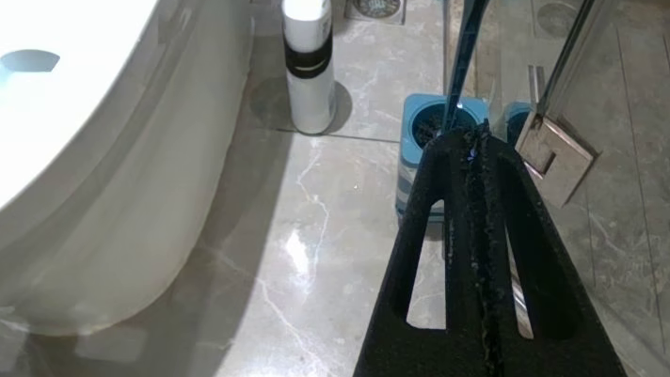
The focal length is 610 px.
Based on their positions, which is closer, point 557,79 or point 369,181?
point 557,79

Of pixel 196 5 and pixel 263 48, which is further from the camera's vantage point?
pixel 263 48

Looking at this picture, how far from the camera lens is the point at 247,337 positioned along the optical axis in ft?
2.235

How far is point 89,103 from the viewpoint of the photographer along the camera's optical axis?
0.393m

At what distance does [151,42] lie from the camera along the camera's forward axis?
0.436m

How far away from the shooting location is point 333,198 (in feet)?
2.493

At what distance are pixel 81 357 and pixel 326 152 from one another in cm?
36.2

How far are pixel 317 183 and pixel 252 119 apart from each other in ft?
0.416

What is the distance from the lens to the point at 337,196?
2.498 ft

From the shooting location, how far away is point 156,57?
0.447 meters

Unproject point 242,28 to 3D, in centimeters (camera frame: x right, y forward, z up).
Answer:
(-12.0, 80.4, 21.0)

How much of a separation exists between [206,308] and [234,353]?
6.2 cm

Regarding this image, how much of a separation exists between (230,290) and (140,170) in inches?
7.91

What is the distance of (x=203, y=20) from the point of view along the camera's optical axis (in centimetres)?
62.8

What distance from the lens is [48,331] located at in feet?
2.205

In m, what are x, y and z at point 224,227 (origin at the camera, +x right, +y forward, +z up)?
(-0.131, 0.742, -0.046)

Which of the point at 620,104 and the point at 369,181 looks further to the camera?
the point at 369,181
